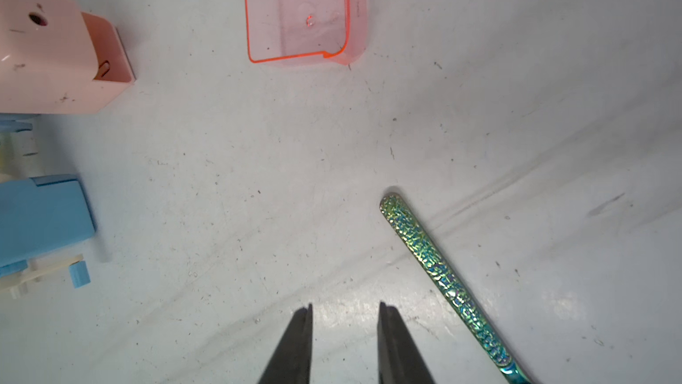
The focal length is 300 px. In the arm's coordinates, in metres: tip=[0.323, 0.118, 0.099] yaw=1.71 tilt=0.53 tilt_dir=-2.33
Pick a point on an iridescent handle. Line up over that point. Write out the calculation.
Iridescent handle: pixel (397, 212)
Going straight down, the gripper lands at: (397, 238)
Gap right in the image ≈ 0.001 m
Gap up in the image ≈ 0.016 m
Image right, in the arm's axes = (cos(yaw), sin(yaw)) = (cos(1.71), sin(1.71)) = (-0.139, 0.990)
Image up, in the arm's axes = (-sin(yaw), cos(yaw)) = (-0.990, -0.139)
Move = gap right * image right + gap up * image up = 0.001 * (-0.139, 0.990) + 0.016 * (-0.990, -0.139) = (-0.016, -0.001) m
Target = tip + move = (0.323, 0.118) + (-0.016, -0.001) = (0.307, 0.117) m
Distance to move = sqrt((-0.016)^2 + (-0.001)^2) = 0.016 m
Lined up already (within 0.02 m)? 0.016 < 0.02, so yes
